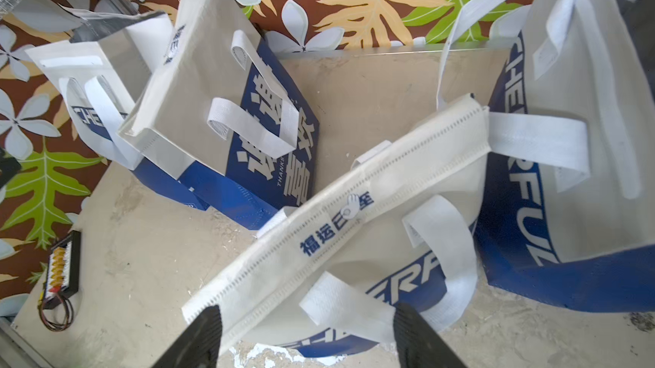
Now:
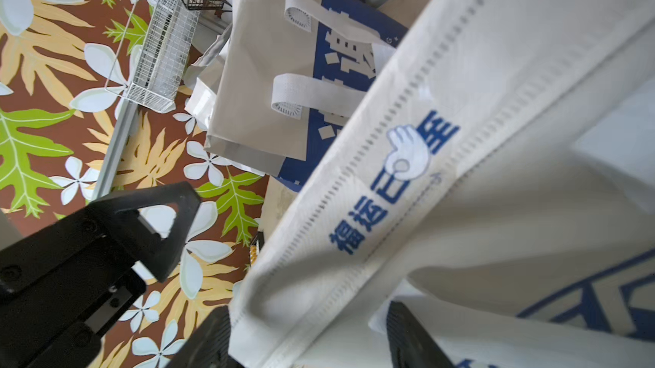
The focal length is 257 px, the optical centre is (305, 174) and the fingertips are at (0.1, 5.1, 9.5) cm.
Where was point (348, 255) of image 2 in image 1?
[307, 256]
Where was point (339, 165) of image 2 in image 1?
[322, 205]
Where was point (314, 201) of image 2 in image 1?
[300, 221]
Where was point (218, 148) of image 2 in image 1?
[132, 138]
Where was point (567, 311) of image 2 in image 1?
[380, 292]
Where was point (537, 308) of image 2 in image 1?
[371, 291]
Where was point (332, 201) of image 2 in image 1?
[310, 223]
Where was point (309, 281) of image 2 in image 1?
[279, 271]
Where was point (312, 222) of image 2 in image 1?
[294, 234]
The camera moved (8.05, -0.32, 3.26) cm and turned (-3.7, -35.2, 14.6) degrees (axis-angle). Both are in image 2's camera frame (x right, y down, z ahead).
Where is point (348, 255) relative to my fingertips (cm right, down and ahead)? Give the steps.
In image 1: (307, 256)
Lens distortion: small
Corrected for the turn = (307, 256) rotated by (3.7, 35.2, -14.6) degrees = (512, 229)
Parallax in x = 512 − 348 = 164 px
Pixels from centre = 512 − 305 = 207 px
Depth = (focal length × move right − pixels from centre × move ahead) / parallax = (257 × 8.05 − 207 × 3.26) / 164 = (2068.85 − 674.82) / 164 = 1394.03 / 164 = 8.5 cm
Right of the camera ≈ 1.4 cm
Down from the camera ≈ 2.5 cm
From the fingertips = (right, down, depth) − fingertips = (1.4, 2.5, 8.5) − (0.1, 5.1, 9.5) = (1.3, -2.6, -1.0) cm
Would the fingertips close on that exact spot? no
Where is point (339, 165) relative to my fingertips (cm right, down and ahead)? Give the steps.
In image 1: (322, 205)
Lens distortion: small
Corrected for the turn = (322, 205) rotated by (3.7, 35.2, -14.6) degrees = (518, 163)
Parallax in x = 518 − 339 = 179 px
Pixels from centre = 518 − 305 = 213 px
Depth = (focal length × move right − pixels from centre × move ahead) / parallax = (257 × 8.05 − 213 × 3.26) / 179 = (2068.85 − 694.38) / 179 = 1374.47 / 179 = 7.7 cm
Right of the camera = (x − centre x) × depth / focal length = (339 − 305) × 7.7 / 257 = 1.0 cm
Down from the camera = (y − centre y) × depth / focal length = (165 − 174) × 7.7 / 257 = -0.3 cm
From the fingertips = (right, down, depth) − fingertips = (1.0, -0.3, 7.7) − (0.1, 5.1, 9.5) = (0.9, -5.4, -1.8) cm
Would the fingertips close on that exact spot? no
